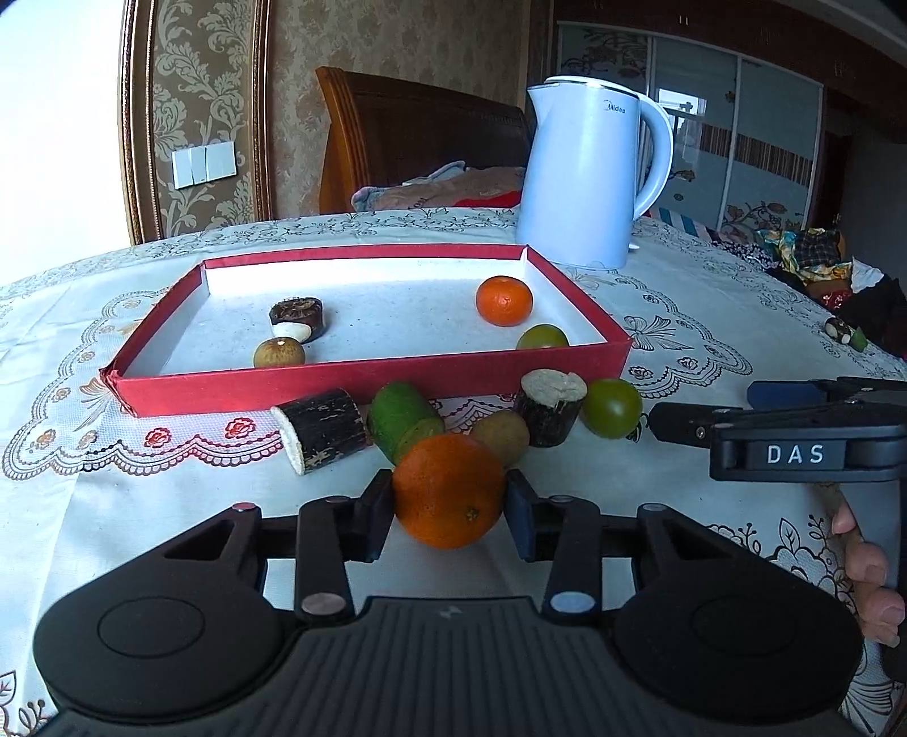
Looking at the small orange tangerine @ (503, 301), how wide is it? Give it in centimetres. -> 4.4
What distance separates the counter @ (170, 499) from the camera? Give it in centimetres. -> 16.5
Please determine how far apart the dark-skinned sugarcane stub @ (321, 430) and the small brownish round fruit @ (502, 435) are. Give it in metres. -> 0.081
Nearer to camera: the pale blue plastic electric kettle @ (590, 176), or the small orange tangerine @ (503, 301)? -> small orange tangerine
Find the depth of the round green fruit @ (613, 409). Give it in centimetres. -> 21.1
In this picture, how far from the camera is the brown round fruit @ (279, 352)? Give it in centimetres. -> 22.9
